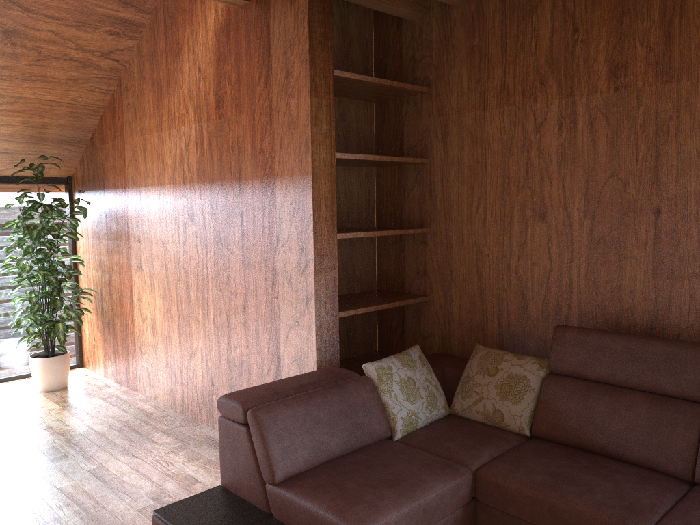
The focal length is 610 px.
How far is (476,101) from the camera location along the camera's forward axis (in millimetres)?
3071

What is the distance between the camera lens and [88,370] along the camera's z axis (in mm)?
4895

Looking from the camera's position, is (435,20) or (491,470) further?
(435,20)

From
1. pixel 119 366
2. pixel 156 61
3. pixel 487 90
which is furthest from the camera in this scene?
pixel 119 366

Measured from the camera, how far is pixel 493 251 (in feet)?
10.1

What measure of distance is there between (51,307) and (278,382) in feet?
8.32

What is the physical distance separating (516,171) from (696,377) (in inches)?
48.2

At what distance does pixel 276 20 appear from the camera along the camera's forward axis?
9.29ft

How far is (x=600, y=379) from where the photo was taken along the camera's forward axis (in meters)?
2.46

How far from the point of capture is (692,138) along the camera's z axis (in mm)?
2376

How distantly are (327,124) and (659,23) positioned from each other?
1.43 m

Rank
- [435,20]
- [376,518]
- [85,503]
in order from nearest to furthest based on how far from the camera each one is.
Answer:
[376,518], [85,503], [435,20]

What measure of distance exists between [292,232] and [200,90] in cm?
110

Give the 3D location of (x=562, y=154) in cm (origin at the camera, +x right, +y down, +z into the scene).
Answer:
(93, -51, 276)

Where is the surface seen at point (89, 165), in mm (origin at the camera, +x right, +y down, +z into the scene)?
(-2034, -760, 4565)

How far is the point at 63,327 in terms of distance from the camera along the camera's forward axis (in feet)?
13.8

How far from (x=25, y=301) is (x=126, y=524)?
2853 mm

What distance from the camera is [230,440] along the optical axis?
2.34m

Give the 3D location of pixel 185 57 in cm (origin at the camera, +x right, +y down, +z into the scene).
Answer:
(-99, -119, 344)

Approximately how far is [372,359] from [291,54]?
1726 mm

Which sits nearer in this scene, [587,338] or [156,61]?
[587,338]

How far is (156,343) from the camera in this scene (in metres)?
4.00
